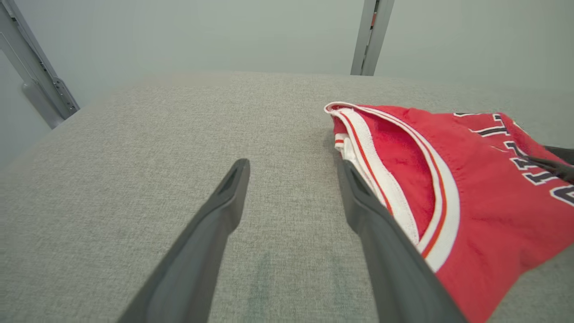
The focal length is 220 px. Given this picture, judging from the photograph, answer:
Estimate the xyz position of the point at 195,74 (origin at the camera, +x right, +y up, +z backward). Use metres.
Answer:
(-0.164, 0.138, -0.382)

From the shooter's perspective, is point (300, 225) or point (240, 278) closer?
point (240, 278)

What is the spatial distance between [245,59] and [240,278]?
25.41 inches

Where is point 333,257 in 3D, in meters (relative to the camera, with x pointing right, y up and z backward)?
(0.031, -0.073, -0.150)

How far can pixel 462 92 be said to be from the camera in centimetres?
33.9

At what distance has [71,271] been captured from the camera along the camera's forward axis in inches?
5.43

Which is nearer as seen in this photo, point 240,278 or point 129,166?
point 240,278

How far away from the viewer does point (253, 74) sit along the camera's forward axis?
38.0cm

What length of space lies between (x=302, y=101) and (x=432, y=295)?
26.9 centimetres

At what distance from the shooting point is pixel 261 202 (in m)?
0.179

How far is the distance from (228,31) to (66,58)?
549mm

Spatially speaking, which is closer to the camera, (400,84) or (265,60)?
(400,84)

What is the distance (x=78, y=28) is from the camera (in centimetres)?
60.3

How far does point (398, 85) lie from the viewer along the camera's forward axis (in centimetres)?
35.0

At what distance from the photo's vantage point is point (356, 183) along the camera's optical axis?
0.091 metres

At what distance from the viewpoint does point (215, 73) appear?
0.385 meters

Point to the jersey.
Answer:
(484, 180)

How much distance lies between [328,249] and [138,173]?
18.0cm
